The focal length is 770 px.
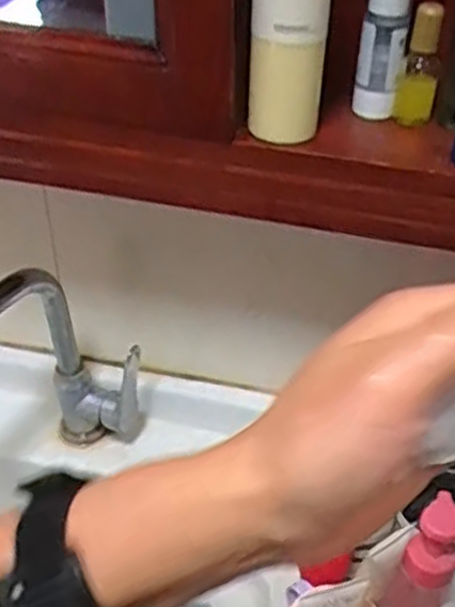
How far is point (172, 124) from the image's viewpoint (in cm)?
57.7

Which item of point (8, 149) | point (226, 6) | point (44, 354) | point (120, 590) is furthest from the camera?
point (44, 354)

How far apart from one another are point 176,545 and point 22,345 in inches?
27.97

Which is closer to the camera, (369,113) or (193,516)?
(193,516)

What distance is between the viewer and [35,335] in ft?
2.992

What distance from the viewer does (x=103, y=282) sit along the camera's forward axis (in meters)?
0.905

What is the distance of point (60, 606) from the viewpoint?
0.257 meters

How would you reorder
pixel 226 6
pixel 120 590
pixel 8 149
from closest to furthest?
pixel 120 590 < pixel 226 6 < pixel 8 149

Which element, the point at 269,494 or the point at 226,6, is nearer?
the point at 269,494

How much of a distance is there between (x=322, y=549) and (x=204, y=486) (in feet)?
0.158

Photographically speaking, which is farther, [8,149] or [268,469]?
[8,149]

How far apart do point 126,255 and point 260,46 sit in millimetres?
370

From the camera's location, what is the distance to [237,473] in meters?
0.247

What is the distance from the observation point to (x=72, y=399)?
83.1cm

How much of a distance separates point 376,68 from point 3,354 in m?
0.544

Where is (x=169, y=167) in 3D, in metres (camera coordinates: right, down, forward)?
(-0.042, -0.097, 0.594)

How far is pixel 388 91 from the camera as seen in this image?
61.9 centimetres

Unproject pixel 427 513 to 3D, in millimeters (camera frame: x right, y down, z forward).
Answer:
(166, 173, 611)

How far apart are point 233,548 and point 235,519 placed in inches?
0.47

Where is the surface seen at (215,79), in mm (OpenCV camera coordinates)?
(-8, -151, 566)

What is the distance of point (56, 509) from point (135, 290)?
0.666 m

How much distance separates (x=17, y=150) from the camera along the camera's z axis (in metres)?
0.614

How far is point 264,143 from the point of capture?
1.907 feet
